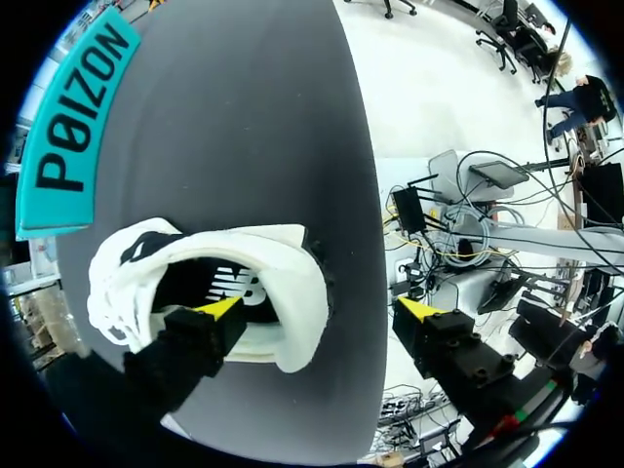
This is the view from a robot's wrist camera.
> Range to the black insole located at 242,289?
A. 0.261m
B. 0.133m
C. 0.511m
B.
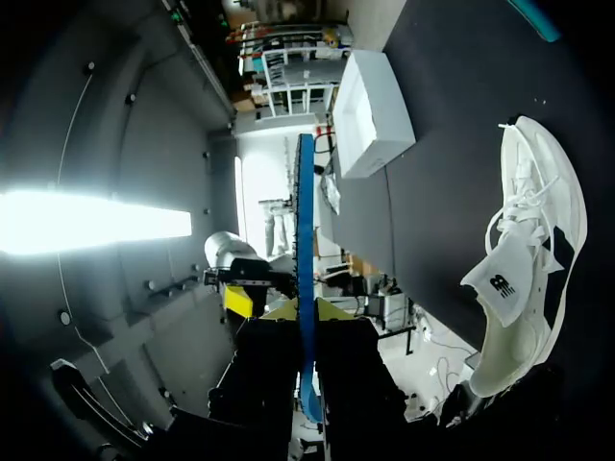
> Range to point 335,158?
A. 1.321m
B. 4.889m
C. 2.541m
A.
